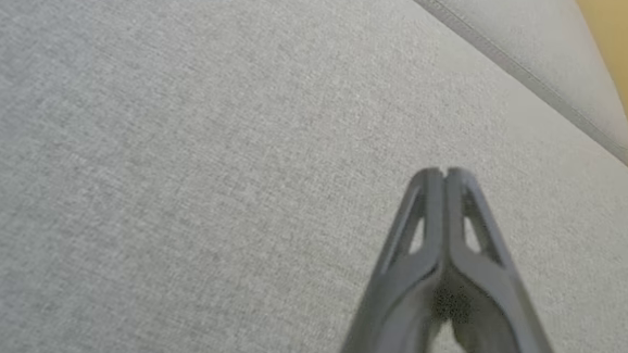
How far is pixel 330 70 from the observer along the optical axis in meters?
0.299

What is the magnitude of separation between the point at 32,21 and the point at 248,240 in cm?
11.5

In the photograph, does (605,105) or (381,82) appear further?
(605,105)

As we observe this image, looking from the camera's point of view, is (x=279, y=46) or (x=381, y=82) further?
(x=381, y=82)

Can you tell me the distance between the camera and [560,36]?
729 mm

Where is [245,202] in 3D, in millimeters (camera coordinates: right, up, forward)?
(-26, -10, 221)

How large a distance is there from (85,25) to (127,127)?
5.1 centimetres

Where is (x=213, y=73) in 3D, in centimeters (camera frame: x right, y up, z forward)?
(-4.4, 4.7, 25.2)

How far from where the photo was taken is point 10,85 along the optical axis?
0.202m

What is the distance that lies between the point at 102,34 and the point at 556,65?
61.3 cm

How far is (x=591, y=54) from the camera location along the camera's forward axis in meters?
0.831

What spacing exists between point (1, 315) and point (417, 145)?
0.202 meters

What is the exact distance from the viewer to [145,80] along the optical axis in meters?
0.231

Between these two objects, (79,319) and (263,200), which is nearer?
(79,319)

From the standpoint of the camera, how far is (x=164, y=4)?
0.264 metres

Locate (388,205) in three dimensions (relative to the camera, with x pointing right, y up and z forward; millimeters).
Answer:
(36, -14, 259)

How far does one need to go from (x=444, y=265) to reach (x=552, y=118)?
0.440m

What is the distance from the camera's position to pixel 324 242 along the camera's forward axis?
22.9cm

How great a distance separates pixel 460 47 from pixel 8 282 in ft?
1.205

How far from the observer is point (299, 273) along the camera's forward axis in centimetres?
21.5

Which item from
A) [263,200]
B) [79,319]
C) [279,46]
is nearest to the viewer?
[79,319]

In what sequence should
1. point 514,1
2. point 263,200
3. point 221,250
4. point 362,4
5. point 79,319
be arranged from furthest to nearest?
point 514,1 → point 362,4 → point 263,200 → point 221,250 → point 79,319

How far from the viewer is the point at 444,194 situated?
0.092 m
